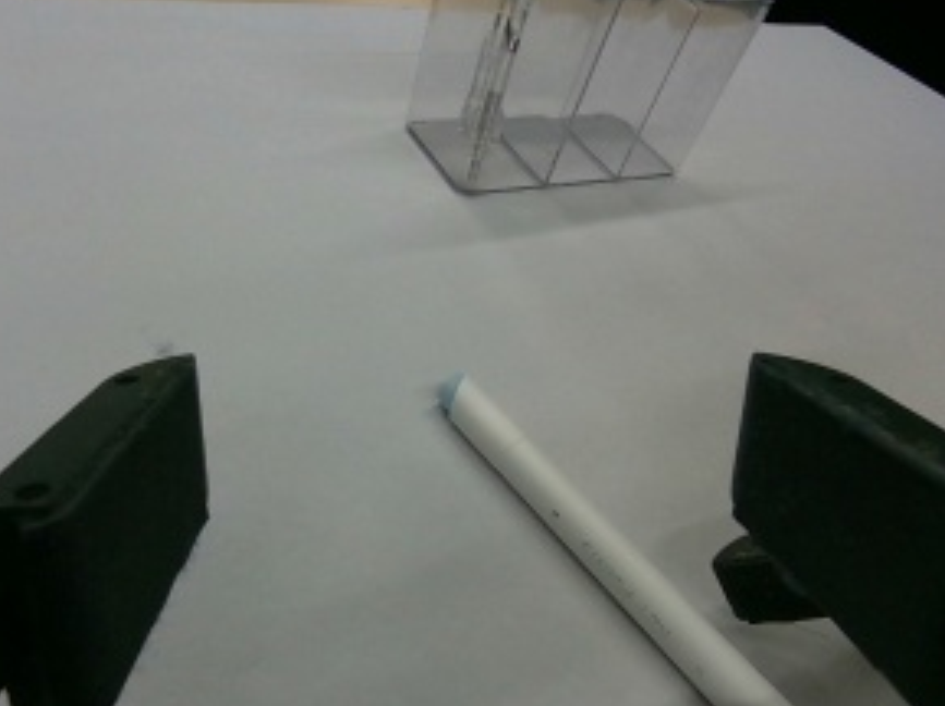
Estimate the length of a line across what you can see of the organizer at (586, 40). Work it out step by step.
Actual size ~ 13.5 cm
Opposite edges: (420, 71), (730, 71)
Size in the image = 730 - 420 = 310 px
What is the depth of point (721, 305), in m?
0.279
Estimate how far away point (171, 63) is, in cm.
32.0
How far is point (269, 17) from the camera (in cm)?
37.8
